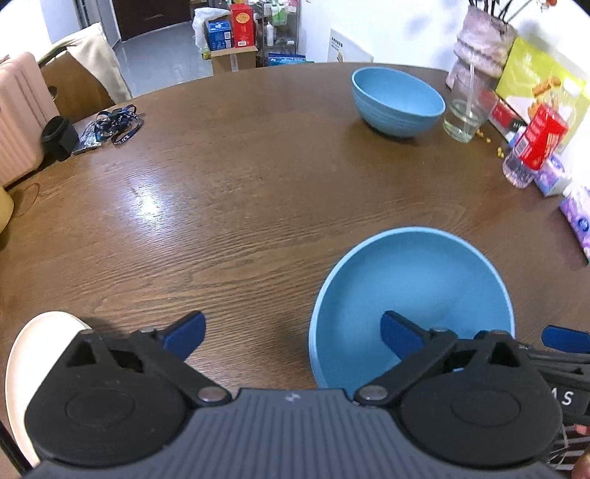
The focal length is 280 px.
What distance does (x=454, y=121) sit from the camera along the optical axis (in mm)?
388

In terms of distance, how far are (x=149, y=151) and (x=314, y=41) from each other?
5.159ft

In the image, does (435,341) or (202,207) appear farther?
(202,207)

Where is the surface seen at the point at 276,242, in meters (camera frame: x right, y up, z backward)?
(-0.020, 0.003, -0.292)

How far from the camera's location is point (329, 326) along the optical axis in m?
0.182

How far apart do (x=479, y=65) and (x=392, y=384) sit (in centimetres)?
67.4

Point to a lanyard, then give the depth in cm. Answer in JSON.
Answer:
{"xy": [118, 125], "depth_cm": 37.7}

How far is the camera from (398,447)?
0.040m

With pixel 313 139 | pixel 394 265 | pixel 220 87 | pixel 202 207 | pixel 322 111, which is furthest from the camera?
pixel 220 87

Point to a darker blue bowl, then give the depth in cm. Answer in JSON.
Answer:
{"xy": [398, 101], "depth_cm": 41.0}

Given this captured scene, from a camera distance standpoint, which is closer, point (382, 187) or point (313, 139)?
point (382, 187)

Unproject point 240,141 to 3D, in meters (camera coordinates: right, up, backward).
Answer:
(-0.078, 0.149, -0.372)

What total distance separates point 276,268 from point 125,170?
27.5cm

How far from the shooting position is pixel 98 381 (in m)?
0.052

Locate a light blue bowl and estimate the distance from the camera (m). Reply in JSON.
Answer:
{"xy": [413, 287], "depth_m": 0.191}

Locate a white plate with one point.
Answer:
(33,354)

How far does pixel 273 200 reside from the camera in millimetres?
319

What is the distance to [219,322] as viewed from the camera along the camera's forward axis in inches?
9.71

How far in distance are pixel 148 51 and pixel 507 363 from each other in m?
4.014

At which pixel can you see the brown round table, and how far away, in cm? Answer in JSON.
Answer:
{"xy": [229, 206], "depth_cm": 31.3}

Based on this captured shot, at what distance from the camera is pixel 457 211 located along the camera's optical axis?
325 millimetres

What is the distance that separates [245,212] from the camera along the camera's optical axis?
0.309 metres
